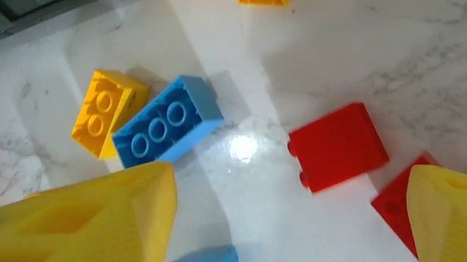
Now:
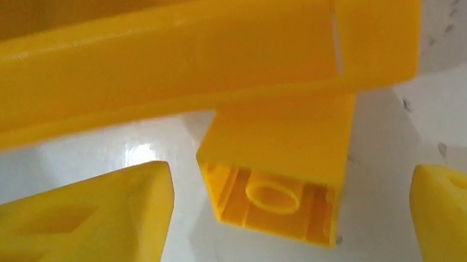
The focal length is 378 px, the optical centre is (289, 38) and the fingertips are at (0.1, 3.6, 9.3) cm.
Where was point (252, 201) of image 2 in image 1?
out of view
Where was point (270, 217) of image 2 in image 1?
out of view
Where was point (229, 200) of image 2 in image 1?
out of view
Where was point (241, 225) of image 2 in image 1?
[248, 3]
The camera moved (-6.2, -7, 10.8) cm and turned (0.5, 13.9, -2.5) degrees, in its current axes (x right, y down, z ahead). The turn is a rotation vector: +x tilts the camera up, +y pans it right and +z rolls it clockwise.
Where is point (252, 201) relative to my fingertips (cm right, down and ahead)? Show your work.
Match in image 1: out of view, so can't triangulate
Estimated depth: about 9.6 cm
Right of the camera = (x - centre x) * depth / focal length = (252 - 289) * 9.6 / 378 = -0.9 cm
Down from the camera = (y - centre y) * depth / focal length = (201 - 38) * 9.6 / 378 = 4.1 cm
From the fingertips = (right, down, depth) - fingertips = (-0.9, 4.1, 9.6) - (0.1, 3.6, 9.3) = (-1.0, 0.5, 0.3) cm
Between the fingers? yes
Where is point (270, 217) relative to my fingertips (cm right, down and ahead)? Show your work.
Match in image 1: out of view, so can't triangulate
Estimated depth: about 9.4 cm
Right of the camera = (x - centre x) * depth / focal length = (270 - 289) * 9.4 / 378 = -0.5 cm
Down from the camera = (y - centre y) * depth / focal length = (217 - 38) * 9.4 / 378 = 4.5 cm
From the fingertips = (right, down, depth) - fingertips = (-0.5, 4.5, 9.4) - (0.1, 3.6, 9.3) = (-0.6, 0.9, 0.1) cm
Between the fingers? yes
